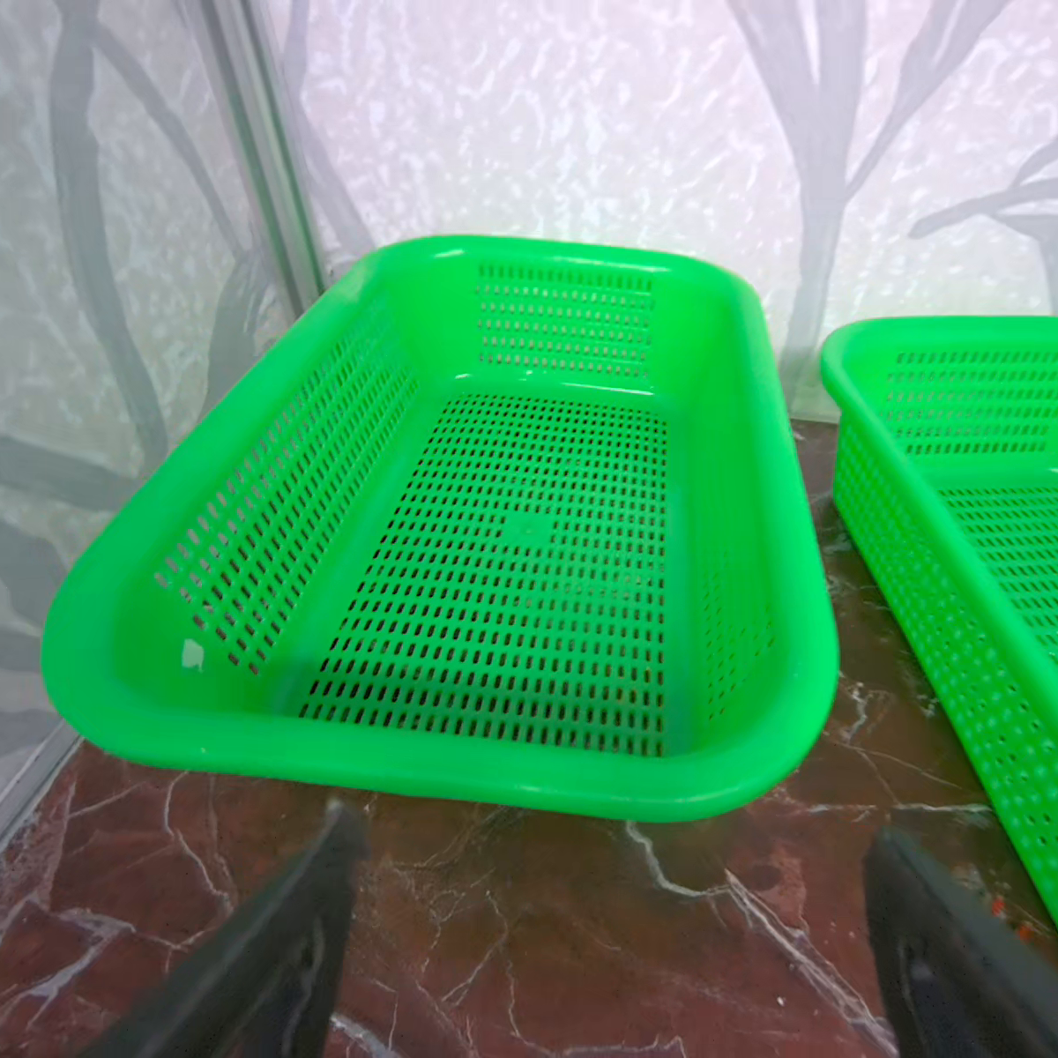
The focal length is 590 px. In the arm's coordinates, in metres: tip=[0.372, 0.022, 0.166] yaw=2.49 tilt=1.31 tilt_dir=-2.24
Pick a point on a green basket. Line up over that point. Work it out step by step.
Green basket: pixel (461, 570)
Where the gripper would land: below the picture
Error right in the picture ≈ -0.071 m
Error up in the picture ≈ 0.200 m
Picture right, in the arm's axes = (cos(yaw), sin(yaw)) = (cos(2.49), sin(2.49)) = (-0.795, 0.606)
Picture up, in the arm's axes = (-sin(yaw), cos(yaw)) = (-0.606, -0.795)
Move = error right * picture right + error up * picture up = -0.071 * (-0.795, 0.606) + 0.200 * (-0.606, -0.795) = (-0.065, -0.202) m
New position = tip + move = (0.372, 0.022) + (-0.065, -0.202) = (0.307, -0.180) m
Length of the move = sqrt((-0.065)^2 + (-0.202)^2) = 0.212 m
Lined up already (within 0.02 m)? 0.212 >= 0.02, so no
